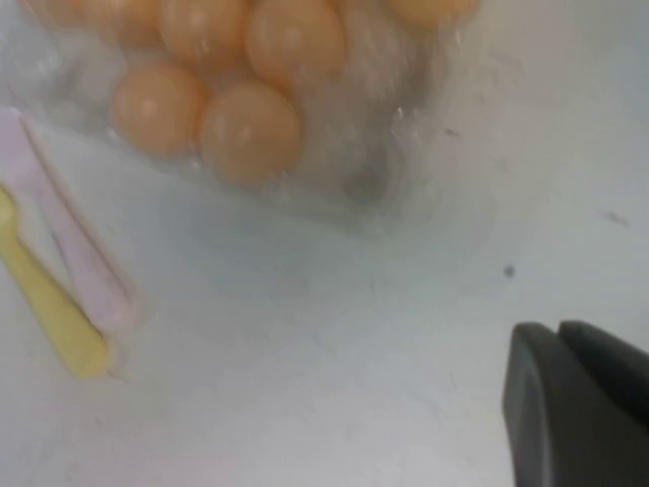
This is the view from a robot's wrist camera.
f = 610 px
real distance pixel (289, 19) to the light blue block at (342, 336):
No light blue block in view.
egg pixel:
(250, 130)
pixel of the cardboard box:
Cardboard box not visible.
